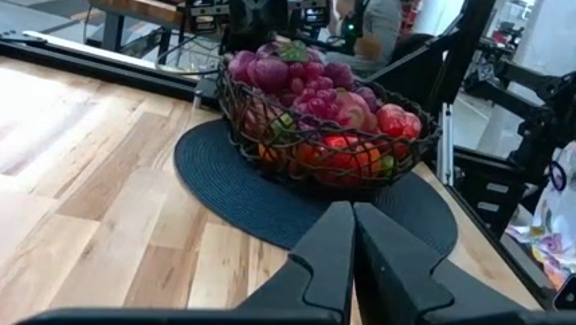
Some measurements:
The point at (282, 69) is at a depth of 53.6 cm.
The point at (32, 163) is at a depth of 45.1 cm.
The point at (147, 318) is at a depth of 3.7 cm.
